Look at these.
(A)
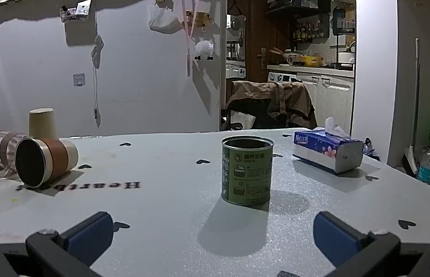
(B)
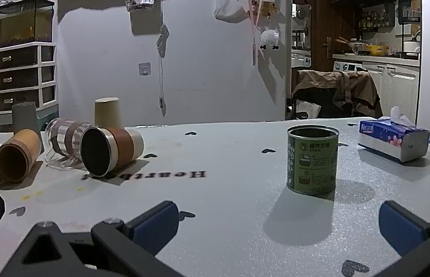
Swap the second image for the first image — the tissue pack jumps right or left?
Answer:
left
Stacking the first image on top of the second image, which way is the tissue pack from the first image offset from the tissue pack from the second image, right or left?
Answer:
left
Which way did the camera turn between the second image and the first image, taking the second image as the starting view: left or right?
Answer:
right
